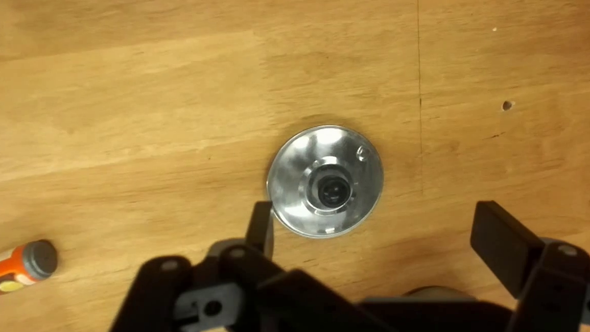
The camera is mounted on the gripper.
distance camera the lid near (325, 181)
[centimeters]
Around 30.0 centimeters.
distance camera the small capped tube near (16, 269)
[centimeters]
Around 26.9 centimeters.
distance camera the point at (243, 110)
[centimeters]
Around 28.8 centimeters.
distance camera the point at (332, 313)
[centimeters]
Around 8.1 centimeters.
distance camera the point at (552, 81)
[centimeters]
Around 31.8 centimeters.
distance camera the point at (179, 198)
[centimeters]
Around 30.0 centimeters.
